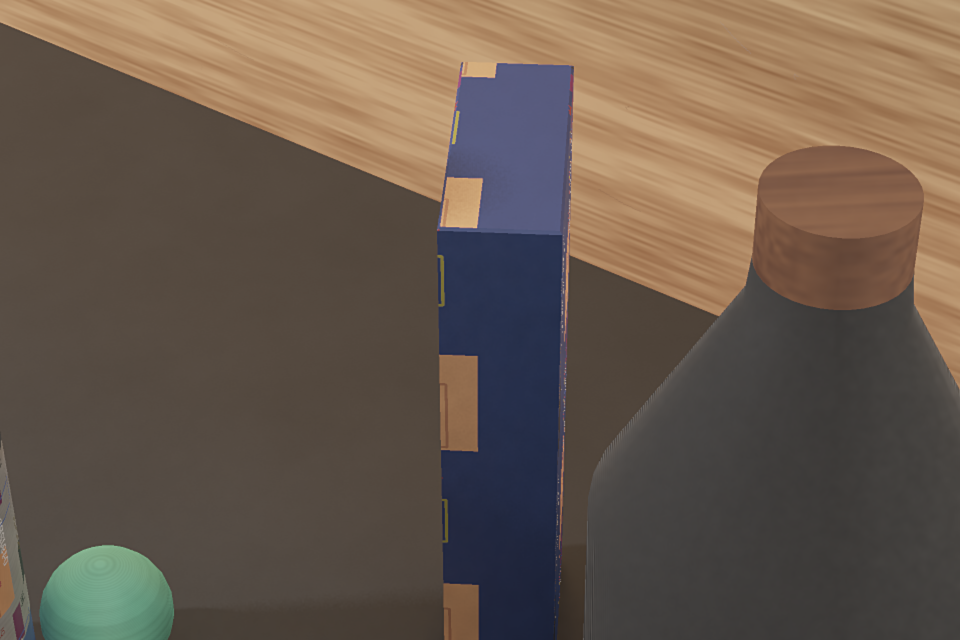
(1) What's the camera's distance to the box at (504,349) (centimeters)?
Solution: 62.7
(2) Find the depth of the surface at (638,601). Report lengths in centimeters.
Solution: 44.4
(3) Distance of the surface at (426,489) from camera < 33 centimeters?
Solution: No.
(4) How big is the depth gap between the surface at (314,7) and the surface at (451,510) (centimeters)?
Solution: 45.0
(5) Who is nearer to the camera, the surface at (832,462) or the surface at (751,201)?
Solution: surface at (832,462)
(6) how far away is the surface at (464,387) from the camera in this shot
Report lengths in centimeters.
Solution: 63.6
